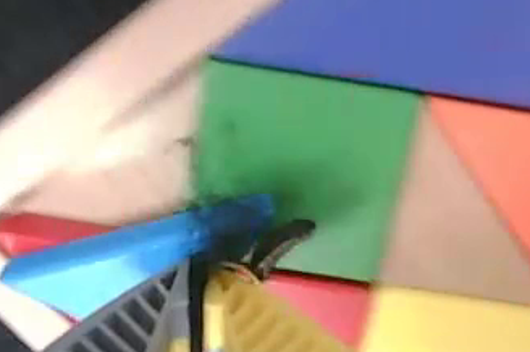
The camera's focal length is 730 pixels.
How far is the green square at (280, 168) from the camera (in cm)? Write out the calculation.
Physical size ≈ 3.5 cm
Edges: (193, 155), (400, 188)
Size in pixels = √((400 - 193)² + (188 - 155)²) = 210 px
Distance = focal length × physical size / size in pixels = 730 × 3.5 / 210 = 12.2 cm
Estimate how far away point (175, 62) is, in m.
0.114
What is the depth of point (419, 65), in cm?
11.3
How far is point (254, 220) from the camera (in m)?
0.122
